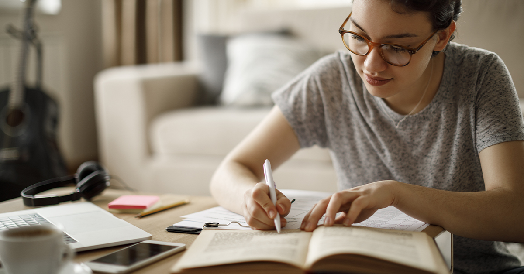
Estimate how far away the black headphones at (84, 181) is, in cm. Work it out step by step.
Opposite edges: (25, 205), (105, 171)
Real size: about 18.7 cm
Size in pixels = sqrt((105 - 25)^2 + (205 - 171)^2) = 87 px
Focal length: about 420 px
Depth = focal length * real size / size in pixels = 420 * 18.7 / 87 = 90.3 cm
